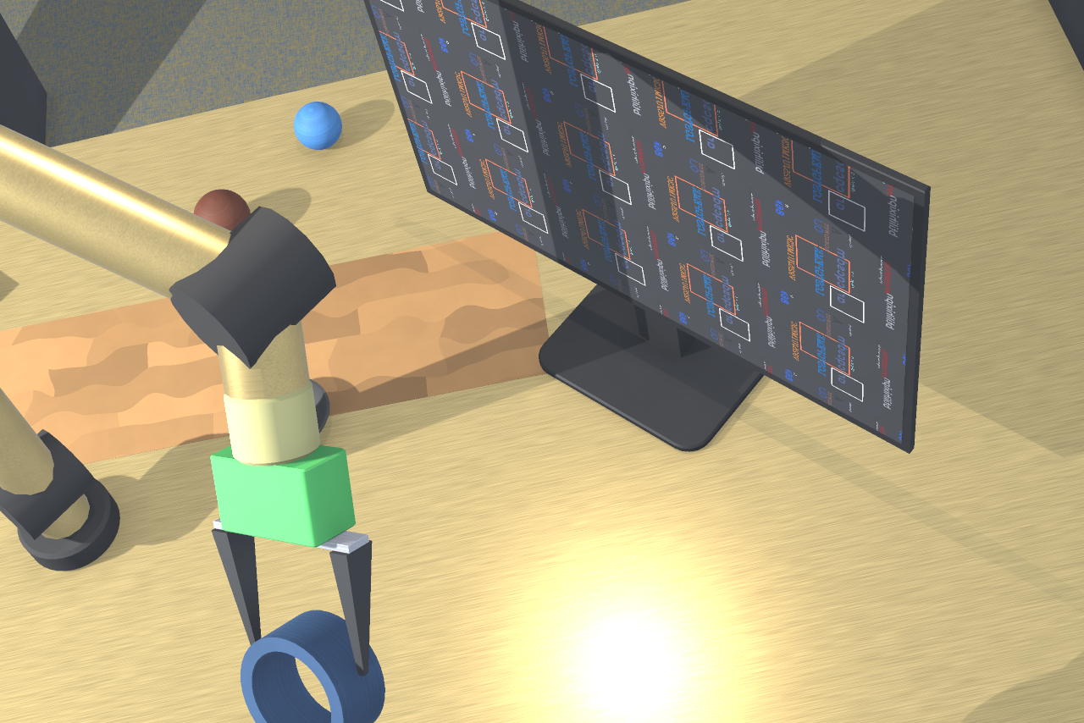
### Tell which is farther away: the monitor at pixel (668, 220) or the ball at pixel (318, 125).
The ball.

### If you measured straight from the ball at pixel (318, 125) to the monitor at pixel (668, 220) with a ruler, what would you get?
61 centimetres.

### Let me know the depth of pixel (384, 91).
201 centimetres.

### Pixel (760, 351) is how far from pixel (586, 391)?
22 centimetres.

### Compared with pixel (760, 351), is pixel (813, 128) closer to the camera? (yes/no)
No.

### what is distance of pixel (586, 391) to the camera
170 centimetres.

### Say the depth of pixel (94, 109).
342 centimetres.

